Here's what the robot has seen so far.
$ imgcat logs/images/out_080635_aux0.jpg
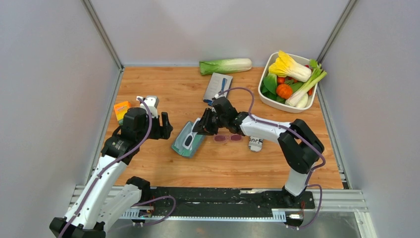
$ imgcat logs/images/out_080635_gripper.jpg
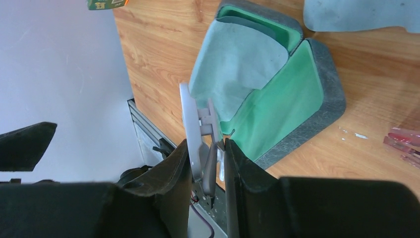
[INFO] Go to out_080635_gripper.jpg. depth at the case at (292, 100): 0.153 m
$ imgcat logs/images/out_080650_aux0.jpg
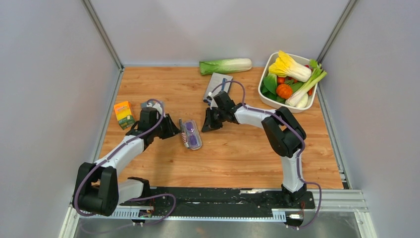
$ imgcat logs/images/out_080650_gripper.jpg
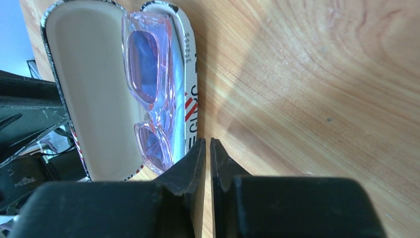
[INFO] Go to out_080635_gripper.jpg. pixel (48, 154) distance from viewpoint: 0.575 m
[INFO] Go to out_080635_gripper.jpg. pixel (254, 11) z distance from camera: 0.147 m
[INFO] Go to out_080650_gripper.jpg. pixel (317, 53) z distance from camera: 0.102 m
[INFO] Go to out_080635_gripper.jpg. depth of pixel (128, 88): 0.639 m
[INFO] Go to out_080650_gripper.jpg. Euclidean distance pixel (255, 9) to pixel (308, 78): 0.047 m
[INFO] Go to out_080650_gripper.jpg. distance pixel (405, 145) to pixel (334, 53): 0.051 m
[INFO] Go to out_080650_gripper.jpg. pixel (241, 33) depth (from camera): 0.125 m
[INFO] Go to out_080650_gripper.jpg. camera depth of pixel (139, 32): 0.145 m
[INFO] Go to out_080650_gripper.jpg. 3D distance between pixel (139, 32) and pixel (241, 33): 0.070 m
